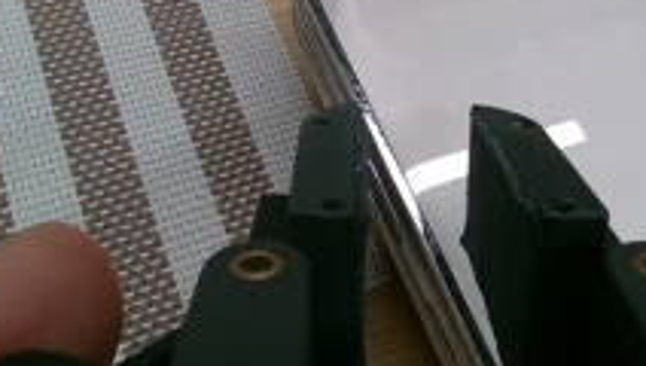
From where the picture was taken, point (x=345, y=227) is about 7.0 centimetres away.
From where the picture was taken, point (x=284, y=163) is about 13.3 centimetres away.
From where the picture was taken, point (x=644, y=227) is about 12.8 centimetres away.
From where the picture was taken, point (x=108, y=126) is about 13.0 centimetres away.
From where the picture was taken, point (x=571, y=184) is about 7.3 centimetres away.
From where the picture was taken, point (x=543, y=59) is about 14.6 centimetres away.
